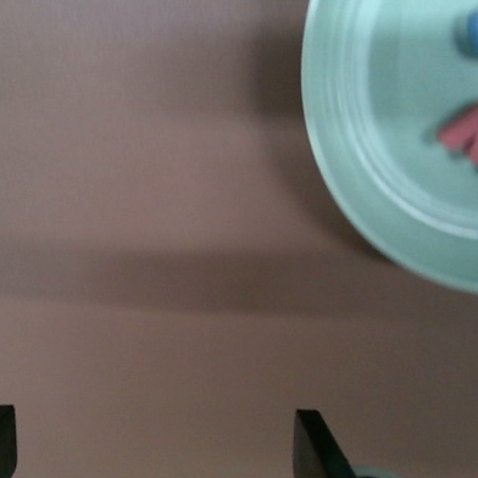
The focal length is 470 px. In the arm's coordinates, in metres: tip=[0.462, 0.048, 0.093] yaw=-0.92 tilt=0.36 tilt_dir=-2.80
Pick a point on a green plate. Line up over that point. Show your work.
Green plate: at (389, 71)
Spot straight below the gripper: (186, 292)
Error right in the picture ≈ 0.086 m
Error up in the picture ≈ 0.112 m
Picture right, in the arm's axes = (cos(yaw), sin(yaw)) = (cos(-0.92), sin(-0.92)) = (0.606, -0.796)
Picture up, in the arm's axes = (-sin(yaw), cos(yaw)) = (0.796, 0.606)
Move = error right × picture right + error up × picture up = 0.086 × (0.606, -0.796) + 0.112 × (0.796, 0.606) = (0.141, -0.001) m
Target = tip + move = (0.462, 0.048) + (0.141, -0.001) = (0.603, 0.047) m
Distance to move = √(0.141² + (-0.001)²) = 0.141 m
Lined up before the move (within 0.02 m)? 0.141 ≥ 0.02, so no
